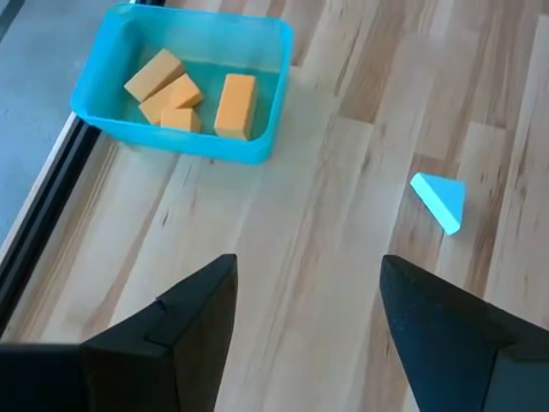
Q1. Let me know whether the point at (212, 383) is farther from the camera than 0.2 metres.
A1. no

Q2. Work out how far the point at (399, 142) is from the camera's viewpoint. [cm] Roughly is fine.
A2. About 36 centimetres from the camera.

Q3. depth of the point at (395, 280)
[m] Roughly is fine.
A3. The camera is 0.10 metres from the point at (395, 280).

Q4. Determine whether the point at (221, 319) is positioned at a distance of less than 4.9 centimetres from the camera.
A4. no

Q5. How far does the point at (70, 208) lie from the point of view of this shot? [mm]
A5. It's roughly 379 millimetres from the lens.

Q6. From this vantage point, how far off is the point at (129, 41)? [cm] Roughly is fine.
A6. The point at (129, 41) sits about 39 centimetres away.

